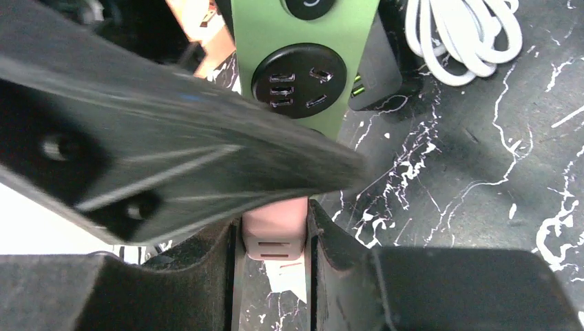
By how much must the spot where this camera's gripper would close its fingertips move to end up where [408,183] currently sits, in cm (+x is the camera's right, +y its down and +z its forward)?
(10.1, -0.5, 9.2)

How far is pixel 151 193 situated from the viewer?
0.317 ft

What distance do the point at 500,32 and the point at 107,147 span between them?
0.230 metres

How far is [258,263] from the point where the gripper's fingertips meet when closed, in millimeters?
260

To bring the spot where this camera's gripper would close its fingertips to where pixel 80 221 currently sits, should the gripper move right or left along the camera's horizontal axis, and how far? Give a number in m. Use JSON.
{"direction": "left", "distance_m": 0.053}

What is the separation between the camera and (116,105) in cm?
6.1

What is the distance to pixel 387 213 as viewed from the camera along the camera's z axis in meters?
0.255

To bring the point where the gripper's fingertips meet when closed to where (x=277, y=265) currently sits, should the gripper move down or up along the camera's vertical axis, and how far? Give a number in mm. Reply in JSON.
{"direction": "down", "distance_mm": 34}

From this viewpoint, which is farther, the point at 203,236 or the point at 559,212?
the point at 559,212

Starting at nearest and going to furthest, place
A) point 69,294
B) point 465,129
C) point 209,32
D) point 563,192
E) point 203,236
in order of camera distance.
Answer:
point 69,294 → point 203,236 → point 563,192 → point 465,129 → point 209,32

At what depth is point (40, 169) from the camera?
7.3 cm

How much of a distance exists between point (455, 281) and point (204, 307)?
5.3cm

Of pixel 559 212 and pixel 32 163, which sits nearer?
pixel 32 163

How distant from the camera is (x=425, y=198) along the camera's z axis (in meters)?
0.232

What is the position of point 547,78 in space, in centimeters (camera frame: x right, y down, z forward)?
(15.3, -5.4, 17.7)

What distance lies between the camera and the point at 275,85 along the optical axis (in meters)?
0.106

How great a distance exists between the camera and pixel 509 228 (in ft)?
0.639

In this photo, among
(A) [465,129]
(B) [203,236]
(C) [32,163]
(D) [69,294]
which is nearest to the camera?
(D) [69,294]

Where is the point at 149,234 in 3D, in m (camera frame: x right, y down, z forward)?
(-0.046, 0.021, 0.096)

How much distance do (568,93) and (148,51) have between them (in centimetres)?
22.7

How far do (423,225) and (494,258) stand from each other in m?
0.217

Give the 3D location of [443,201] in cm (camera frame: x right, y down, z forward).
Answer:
(11.3, 2.5, 22.2)

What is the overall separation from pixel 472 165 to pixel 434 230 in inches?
2.23

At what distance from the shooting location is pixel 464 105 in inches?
8.23

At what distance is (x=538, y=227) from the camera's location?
0.605ft

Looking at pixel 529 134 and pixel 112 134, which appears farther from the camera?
pixel 529 134

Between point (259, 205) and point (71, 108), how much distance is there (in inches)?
2.16
